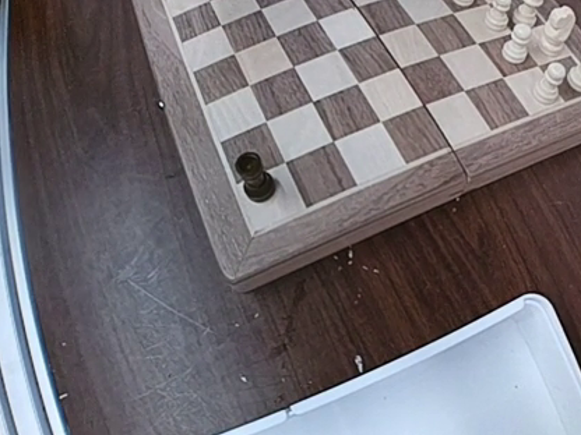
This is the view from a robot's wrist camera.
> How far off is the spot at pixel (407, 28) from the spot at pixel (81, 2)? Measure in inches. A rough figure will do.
It's about 12 in.
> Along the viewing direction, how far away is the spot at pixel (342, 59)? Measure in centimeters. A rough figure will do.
29 cm from the camera.
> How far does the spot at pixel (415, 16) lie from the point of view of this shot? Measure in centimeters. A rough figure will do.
That's 29 cm.
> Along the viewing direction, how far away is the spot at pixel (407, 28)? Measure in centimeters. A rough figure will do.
About 29 cm from the camera.
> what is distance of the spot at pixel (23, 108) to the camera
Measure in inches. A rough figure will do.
The camera is 14 in from the spot at pixel (23, 108).
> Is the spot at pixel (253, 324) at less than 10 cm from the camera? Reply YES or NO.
NO
